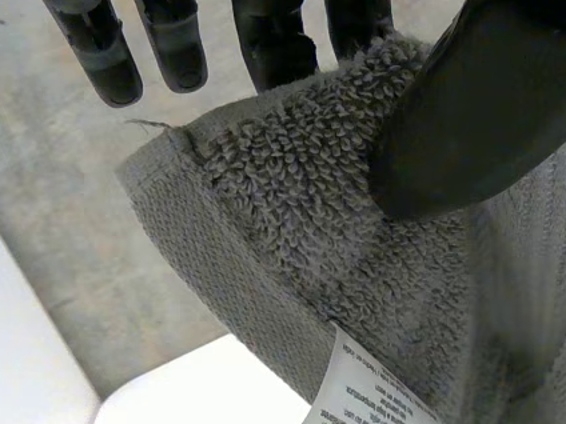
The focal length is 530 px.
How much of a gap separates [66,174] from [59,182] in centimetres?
1.3

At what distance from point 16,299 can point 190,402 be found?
24.1 cm

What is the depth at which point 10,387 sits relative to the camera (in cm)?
54.9

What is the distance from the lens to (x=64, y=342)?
28.02 inches

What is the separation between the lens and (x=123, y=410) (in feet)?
2.146

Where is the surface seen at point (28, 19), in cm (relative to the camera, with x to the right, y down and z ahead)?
(-29.5, -22.5, 65.9)

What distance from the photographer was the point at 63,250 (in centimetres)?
70.1

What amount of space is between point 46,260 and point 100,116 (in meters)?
0.197

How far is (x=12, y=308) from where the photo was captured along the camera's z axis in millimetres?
629

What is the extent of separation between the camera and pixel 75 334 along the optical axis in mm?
716

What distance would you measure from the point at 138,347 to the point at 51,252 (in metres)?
0.167

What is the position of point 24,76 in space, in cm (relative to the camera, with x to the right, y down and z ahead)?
(-30.4, -16.0, 66.7)

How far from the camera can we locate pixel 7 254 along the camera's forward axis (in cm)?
68.1

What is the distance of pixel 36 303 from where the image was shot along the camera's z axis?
26.95 inches

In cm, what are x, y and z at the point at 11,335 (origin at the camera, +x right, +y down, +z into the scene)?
(-29.4, 13.6, 59.8)

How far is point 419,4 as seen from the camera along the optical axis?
712mm

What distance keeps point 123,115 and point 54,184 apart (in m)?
0.122

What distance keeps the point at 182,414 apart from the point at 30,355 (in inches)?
7.36
